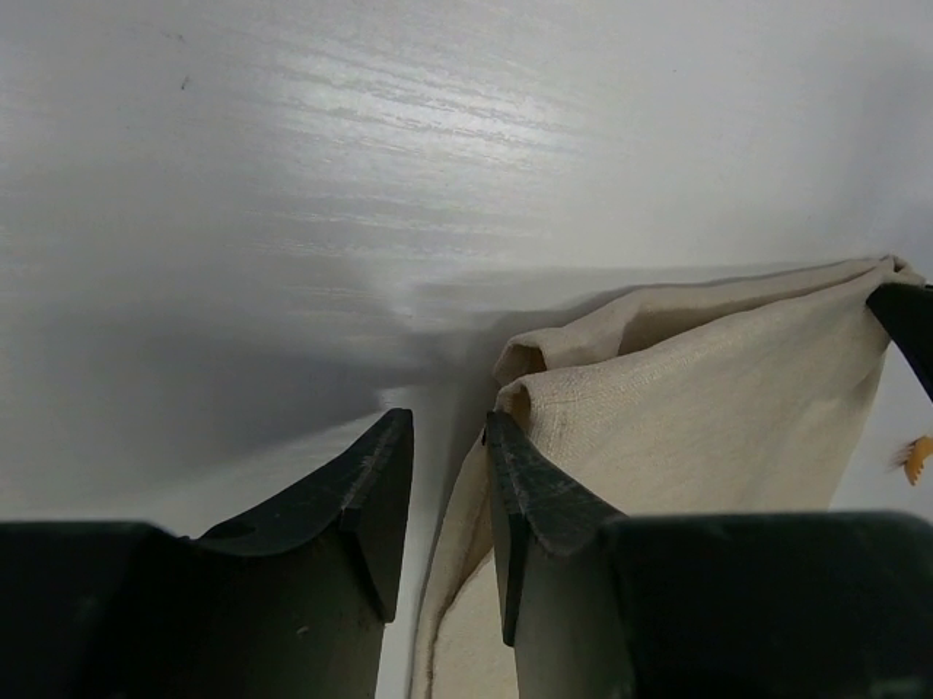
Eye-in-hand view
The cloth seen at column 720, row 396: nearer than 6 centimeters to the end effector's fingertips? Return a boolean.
False
